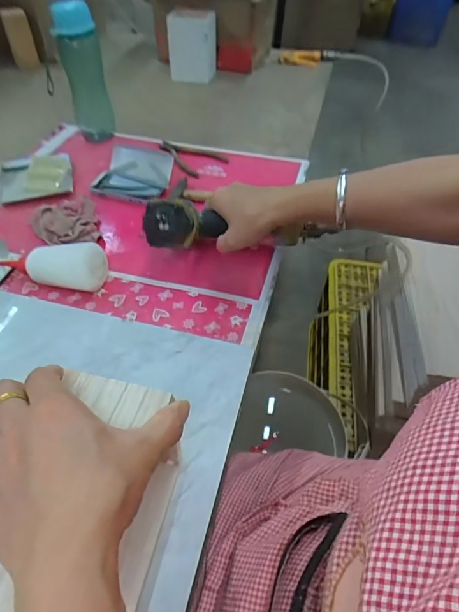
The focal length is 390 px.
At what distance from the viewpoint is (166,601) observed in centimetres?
31.5

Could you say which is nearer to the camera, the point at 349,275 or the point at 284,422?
the point at 284,422

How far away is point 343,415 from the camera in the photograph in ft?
2.769

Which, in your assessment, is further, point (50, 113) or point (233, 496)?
point (50, 113)

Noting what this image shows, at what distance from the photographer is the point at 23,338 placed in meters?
0.470

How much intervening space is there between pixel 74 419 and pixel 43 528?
0.059 metres

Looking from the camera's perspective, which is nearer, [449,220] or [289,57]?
[449,220]

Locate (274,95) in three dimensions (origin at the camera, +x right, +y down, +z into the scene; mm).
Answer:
(129, -605, 1128)

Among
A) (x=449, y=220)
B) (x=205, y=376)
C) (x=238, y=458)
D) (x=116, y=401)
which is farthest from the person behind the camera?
(x=238, y=458)

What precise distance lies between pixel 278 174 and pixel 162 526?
2.335 feet

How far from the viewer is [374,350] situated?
0.752 meters

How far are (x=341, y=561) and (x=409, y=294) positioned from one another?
0.472 meters

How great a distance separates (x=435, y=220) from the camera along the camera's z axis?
1.207 ft

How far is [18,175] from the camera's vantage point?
29.43 inches

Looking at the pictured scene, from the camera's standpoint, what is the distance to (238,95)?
3.551 ft

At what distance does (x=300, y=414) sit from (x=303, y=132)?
746 mm

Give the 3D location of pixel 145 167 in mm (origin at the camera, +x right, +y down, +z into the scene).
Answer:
(-162, -266, 754)

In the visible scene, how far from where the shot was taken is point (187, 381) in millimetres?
439

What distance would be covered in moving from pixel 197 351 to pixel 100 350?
0.377 feet

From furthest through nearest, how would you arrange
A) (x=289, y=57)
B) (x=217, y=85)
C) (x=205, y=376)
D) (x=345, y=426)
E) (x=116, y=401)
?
(x=289, y=57), (x=217, y=85), (x=345, y=426), (x=205, y=376), (x=116, y=401)

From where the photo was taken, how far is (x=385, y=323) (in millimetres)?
723

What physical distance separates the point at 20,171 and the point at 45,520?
29.28 inches

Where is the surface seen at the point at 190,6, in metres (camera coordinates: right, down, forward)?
(-0.100, -0.777, 1.018)
